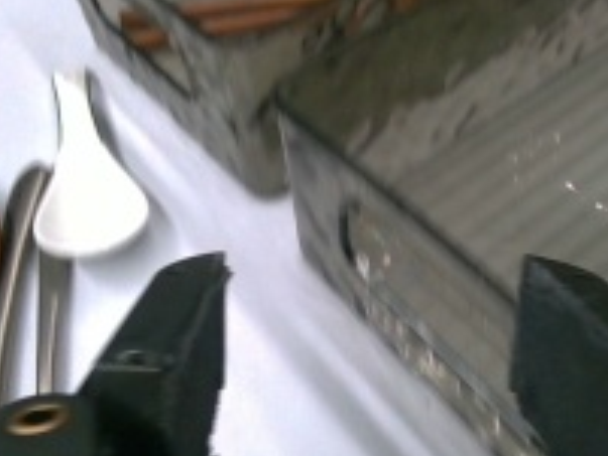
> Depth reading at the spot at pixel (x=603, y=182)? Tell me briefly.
Around 253 mm.
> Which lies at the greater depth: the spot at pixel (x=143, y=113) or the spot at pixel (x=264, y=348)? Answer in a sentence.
The spot at pixel (x=143, y=113) is further.
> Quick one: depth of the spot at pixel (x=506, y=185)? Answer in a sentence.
The spot at pixel (x=506, y=185) sits about 257 mm away.
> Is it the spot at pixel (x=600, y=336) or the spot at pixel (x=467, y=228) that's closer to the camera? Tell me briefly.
The spot at pixel (x=600, y=336).
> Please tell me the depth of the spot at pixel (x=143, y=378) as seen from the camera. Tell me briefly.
Around 68 mm.
